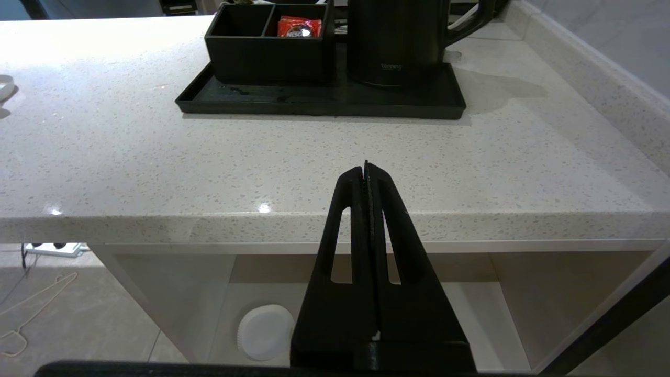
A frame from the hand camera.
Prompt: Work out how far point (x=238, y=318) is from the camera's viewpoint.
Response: I'd estimate 638 mm.

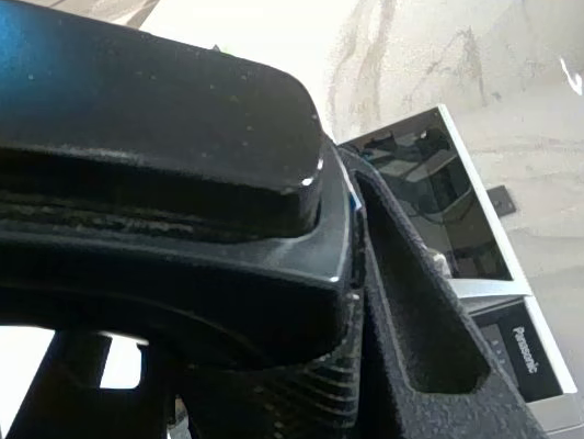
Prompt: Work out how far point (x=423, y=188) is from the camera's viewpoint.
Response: I'd estimate 733 mm.

